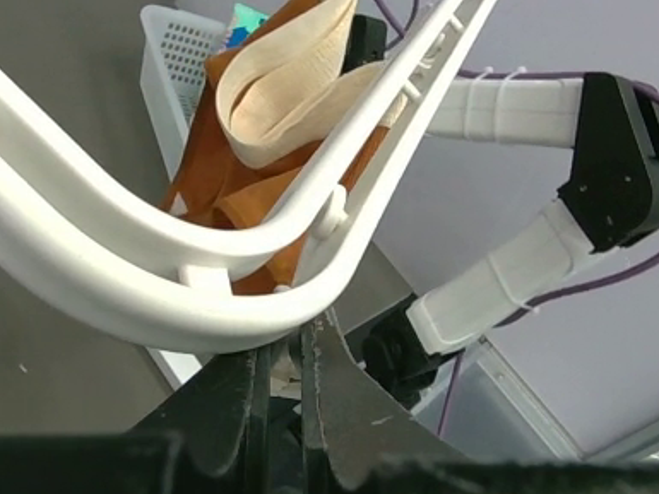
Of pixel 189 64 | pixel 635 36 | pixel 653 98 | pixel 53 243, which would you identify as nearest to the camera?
pixel 53 243

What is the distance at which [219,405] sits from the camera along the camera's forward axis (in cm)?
8.9

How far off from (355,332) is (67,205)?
2.424 ft

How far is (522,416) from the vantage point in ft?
3.065

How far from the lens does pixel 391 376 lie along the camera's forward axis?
0.676 meters

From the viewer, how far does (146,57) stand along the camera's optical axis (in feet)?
2.739

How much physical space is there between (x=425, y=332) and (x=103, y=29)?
0.642 m

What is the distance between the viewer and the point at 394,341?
0.672m

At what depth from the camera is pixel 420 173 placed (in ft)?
3.205

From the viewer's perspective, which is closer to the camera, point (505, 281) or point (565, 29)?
point (505, 281)

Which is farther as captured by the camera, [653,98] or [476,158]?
[476,158]

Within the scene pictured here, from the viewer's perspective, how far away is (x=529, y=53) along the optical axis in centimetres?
85.1

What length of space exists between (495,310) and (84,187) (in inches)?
21.52

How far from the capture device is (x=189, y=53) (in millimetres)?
920

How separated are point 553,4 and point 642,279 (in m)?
0.353

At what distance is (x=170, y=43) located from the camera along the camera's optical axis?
0.894 m

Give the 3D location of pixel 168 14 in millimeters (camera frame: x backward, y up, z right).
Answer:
(-865, 308, -213)

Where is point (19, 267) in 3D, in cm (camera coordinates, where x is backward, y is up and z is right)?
(-9.2, -0.3, -4.4)

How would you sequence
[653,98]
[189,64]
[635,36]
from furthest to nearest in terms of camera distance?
1. [189,64]
2. [635,36]
3. [653,98]

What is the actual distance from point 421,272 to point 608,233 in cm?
50.9

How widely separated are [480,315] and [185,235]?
540 mm

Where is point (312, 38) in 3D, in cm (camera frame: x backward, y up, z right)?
(-31.9, 10.0, -0.9)

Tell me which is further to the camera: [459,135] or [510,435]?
[510,435]
